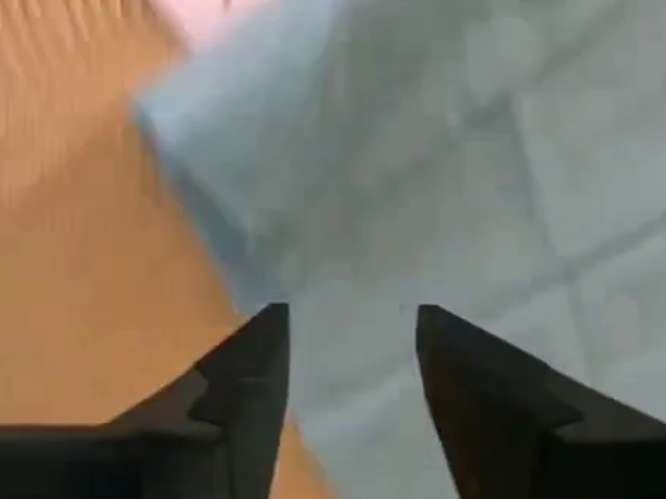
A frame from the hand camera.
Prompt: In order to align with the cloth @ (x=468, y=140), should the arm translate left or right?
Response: right

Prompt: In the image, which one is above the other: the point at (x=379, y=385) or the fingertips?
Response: the fingertips

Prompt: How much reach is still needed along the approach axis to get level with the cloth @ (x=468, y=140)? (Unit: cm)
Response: 7.4 cm

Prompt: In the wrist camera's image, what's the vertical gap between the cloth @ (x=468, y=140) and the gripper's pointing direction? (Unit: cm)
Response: up 3.2 cm

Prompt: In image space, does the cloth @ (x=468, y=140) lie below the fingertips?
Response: no

